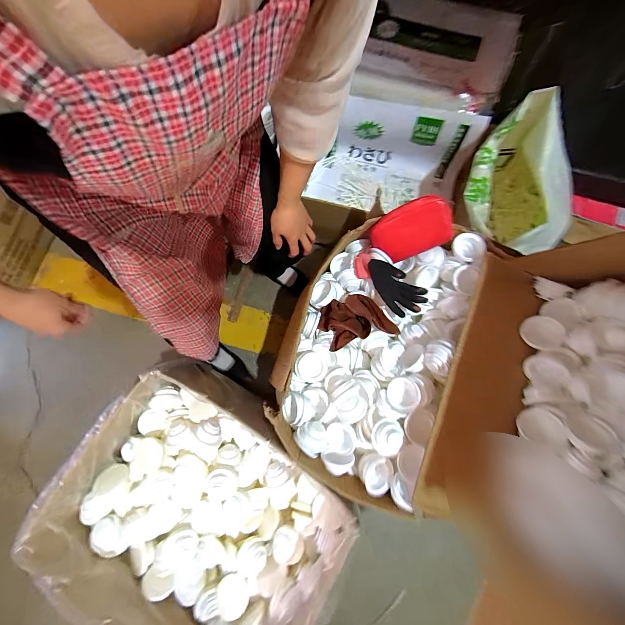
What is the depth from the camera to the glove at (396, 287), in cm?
71.2
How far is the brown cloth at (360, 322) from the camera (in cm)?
70.1
